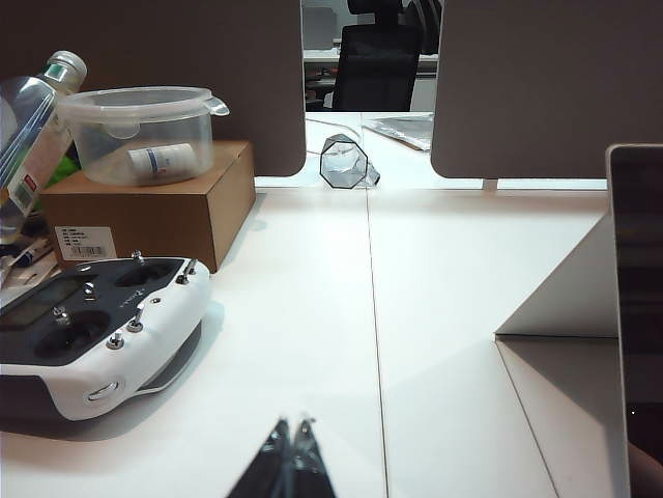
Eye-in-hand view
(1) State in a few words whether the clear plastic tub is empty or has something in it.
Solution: It has something in it
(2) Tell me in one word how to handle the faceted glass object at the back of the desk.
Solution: Gently
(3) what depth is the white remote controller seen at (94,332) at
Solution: Roughly 12.7 inches.
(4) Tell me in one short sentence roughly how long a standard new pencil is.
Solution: A standard new pencil is about 19 centimetres long.
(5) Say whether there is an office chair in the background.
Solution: Yes, there is.
